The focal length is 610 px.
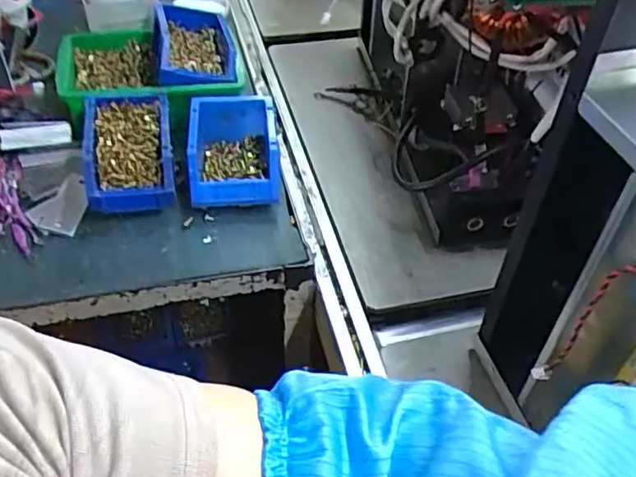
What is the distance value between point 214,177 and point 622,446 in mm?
607

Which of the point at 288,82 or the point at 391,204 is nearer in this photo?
the point at 391,204

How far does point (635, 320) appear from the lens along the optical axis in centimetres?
54.3

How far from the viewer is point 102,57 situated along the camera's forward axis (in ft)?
2.864

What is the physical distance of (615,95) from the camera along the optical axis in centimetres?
42.3

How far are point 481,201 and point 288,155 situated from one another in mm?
306

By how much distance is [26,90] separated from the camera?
84.9 centimetres

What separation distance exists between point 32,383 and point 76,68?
736 millimetres

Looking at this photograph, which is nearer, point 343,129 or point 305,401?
point 305,401

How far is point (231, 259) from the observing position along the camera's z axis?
0.695 m

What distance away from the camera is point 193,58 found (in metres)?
0.849

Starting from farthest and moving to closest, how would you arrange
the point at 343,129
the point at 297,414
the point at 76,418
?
the point at 343,129 → the point at 297,414 → the point at 76,418

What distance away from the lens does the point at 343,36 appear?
3.644 feet

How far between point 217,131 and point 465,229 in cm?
34.4

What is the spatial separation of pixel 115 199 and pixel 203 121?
0.541 feet

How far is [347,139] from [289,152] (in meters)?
0.094

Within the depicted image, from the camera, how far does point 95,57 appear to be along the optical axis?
2.843 ft

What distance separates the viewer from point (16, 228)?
699mm

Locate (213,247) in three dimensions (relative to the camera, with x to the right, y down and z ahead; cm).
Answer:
(-12.3, 1.1, 71.0)

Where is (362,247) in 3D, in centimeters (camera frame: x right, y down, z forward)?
(5.7, 1.1, 77.0)

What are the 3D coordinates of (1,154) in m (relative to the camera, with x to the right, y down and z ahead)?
(-0.399, -0.106, 0.765)

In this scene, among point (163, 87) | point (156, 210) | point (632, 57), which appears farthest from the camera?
point (163, 87)

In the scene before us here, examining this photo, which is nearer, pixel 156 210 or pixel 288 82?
pixel 156 210
